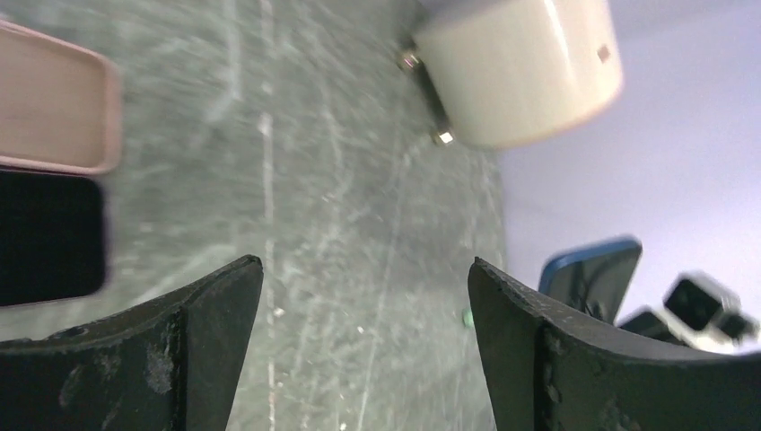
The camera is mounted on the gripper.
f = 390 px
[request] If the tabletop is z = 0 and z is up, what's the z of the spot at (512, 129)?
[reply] ~13.1 centimeters.
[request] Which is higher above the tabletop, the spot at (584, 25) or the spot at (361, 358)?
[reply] The spot at (584, 25).
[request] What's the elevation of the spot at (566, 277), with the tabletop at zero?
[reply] ~22.3 centimeters.
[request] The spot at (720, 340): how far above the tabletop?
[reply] ~30.4 centimeters.
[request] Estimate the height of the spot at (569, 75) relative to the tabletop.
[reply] ~20.6 centimeters.
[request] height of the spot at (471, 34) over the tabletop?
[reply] ~12.1 centimeters.
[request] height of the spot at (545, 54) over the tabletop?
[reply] ~18.9 centimeters.
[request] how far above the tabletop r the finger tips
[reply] ~18.2 centimeters.
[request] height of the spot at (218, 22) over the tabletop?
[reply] ~0.0 centimeters.
